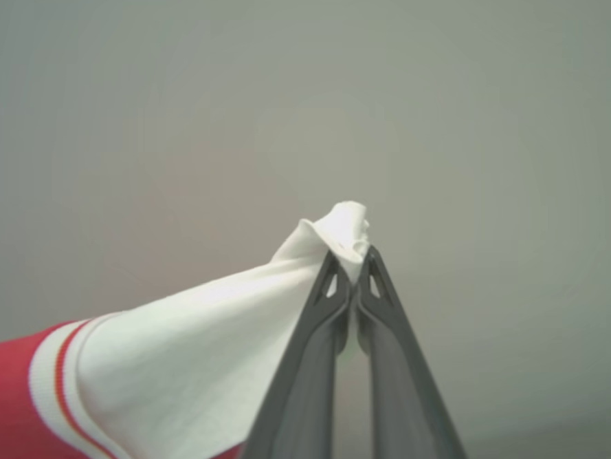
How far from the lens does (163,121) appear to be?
0.861 ft

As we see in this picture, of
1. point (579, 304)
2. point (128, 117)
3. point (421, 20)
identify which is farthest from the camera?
point (579, 304)

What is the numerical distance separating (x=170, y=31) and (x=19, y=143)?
0.513 feet

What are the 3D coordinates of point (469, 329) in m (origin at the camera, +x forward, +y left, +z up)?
(0.335, -0.169, -0.104)

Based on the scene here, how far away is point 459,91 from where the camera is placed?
23.2cm

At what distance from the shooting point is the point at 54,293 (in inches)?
14.10

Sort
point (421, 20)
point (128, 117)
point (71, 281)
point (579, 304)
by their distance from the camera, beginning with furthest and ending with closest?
1. point (71, 281)
2. point (579, 304)
3. point (128, 117)
4. point (421, 20)

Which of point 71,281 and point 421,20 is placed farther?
point 71,281

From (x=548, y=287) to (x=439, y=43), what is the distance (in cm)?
24.2

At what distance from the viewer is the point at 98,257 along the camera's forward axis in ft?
1.06

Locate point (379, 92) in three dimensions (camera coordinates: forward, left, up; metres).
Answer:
(0.239, -0.054, 0.100)

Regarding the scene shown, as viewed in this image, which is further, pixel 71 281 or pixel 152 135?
pixel 71 281

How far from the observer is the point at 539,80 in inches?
8.77

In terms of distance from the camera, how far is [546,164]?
0.25 metres

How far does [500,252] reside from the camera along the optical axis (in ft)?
0.93

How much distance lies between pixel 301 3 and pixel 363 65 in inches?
2.26

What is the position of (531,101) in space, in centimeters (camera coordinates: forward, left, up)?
(22.9, -16.7, 9.5)

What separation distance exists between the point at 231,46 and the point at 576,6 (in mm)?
239

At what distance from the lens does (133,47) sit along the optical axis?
0.799 feet

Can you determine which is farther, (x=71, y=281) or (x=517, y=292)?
(x=71, y=281)

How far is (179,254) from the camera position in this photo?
1.022 feet

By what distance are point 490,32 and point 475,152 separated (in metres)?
0.08

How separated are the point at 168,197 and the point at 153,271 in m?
0.08
